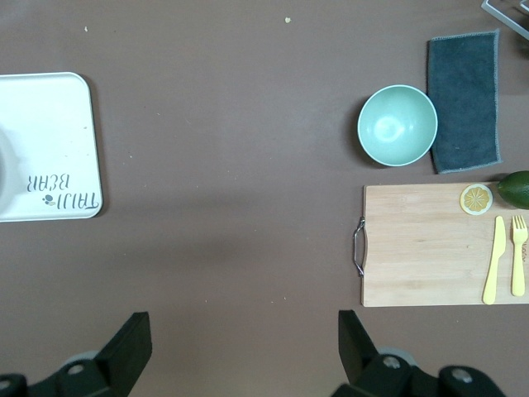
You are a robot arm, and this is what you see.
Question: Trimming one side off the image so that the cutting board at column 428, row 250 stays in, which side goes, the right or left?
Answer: Left.

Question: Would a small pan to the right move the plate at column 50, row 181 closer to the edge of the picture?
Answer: Yes.

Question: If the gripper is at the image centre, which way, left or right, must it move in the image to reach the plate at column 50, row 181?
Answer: Left.

